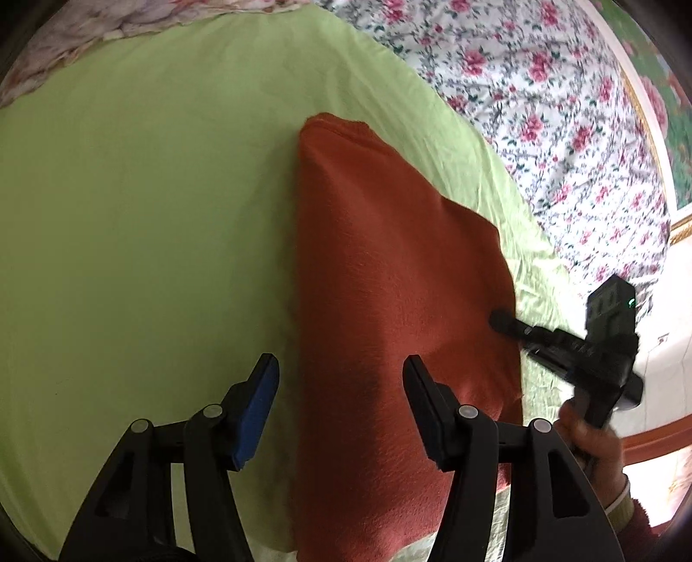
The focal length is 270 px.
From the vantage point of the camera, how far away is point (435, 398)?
8.5 cm

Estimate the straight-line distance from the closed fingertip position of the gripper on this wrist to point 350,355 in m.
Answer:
0.006

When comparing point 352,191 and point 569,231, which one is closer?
point 352,191

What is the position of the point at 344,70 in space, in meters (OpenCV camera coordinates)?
(0.004, -0.261, 0.239)

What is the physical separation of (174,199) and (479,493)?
19.6 cm

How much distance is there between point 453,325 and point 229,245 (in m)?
0.170

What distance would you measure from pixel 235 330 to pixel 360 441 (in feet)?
0.294

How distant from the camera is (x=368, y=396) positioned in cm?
12.1

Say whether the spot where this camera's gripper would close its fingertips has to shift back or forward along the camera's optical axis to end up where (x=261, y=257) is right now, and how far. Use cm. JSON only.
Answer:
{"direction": "forward", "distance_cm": 2.8}

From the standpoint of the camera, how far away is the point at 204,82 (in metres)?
0.159

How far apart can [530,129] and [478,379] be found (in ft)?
1.259

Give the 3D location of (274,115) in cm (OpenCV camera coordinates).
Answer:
(-5.5, -14.5, 18.3)

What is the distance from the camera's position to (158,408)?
0.110 metres

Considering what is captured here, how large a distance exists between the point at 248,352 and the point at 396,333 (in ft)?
0.276

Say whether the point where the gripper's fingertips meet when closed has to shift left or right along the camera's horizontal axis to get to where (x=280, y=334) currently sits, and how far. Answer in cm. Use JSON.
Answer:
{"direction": "left", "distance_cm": 3.6}

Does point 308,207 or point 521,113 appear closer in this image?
point 308,207

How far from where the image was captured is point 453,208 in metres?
0.237

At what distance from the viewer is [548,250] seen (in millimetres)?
404

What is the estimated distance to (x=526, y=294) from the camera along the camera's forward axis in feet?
1.189

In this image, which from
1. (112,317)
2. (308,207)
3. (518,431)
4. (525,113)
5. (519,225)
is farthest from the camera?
(519,225)

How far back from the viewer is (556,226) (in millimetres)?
391

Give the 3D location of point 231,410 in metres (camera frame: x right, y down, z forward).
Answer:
(-0.036, 0.039, 0.076)

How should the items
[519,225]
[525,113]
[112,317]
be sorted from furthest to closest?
[519,225] → [525,113] → [112,317]

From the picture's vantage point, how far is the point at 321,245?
148 mm

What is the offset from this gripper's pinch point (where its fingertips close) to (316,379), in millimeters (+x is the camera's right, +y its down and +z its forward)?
(-13, 11, 2)

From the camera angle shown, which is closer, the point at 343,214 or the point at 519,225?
the point at 343,214

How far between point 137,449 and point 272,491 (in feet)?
0.351
